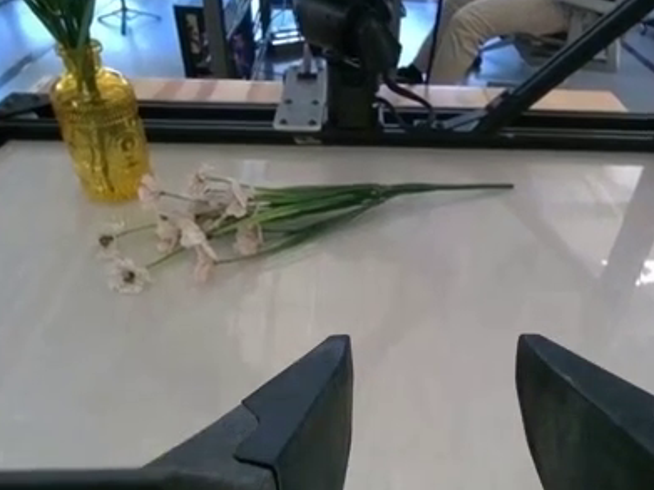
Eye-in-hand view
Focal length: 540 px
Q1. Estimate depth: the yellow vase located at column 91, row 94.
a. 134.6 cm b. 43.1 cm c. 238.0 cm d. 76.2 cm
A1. b

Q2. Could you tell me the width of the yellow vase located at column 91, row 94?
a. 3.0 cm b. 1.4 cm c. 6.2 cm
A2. c

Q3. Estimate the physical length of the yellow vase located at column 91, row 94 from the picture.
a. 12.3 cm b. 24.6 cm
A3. a

